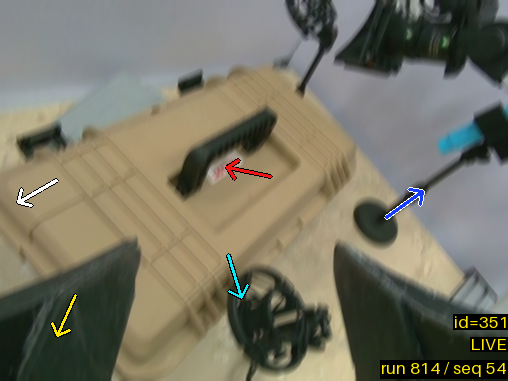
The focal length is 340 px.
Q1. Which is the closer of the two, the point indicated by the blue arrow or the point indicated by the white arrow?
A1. point indicated by the white arrow

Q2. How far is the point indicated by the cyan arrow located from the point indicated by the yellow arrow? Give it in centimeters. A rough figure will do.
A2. 26

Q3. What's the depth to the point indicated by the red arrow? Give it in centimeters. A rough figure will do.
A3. 43

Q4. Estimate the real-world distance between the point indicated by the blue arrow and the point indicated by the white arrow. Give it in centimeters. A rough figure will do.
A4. 64

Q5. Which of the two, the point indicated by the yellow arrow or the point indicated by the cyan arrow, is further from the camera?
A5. point indicated by the cyan arrow

